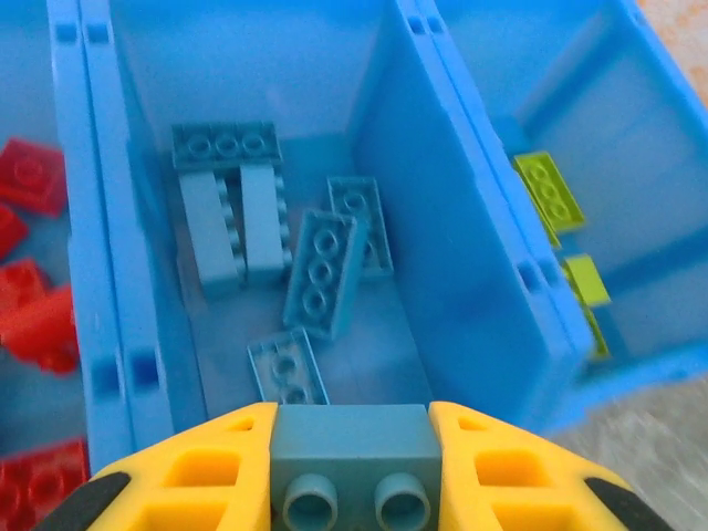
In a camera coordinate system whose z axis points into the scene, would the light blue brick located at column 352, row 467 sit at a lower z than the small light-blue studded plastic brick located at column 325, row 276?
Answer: Yes.
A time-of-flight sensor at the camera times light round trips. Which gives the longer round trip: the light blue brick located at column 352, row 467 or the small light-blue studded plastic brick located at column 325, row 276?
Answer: The small light-blue studded plastic brick.
